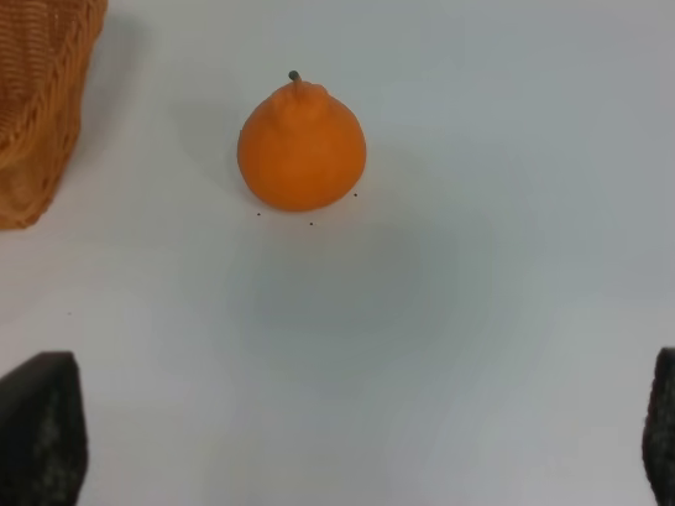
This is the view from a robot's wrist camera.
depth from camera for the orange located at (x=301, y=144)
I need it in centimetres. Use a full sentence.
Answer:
In camera coordinates, the orange located at (x=301, y=144) has a depth of 46.5 centimetres.
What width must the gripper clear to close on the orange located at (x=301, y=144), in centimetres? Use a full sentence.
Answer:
A grasp on the orange located at (x=301, y=144) requires a jaw opening of about 8.0 centimetres.
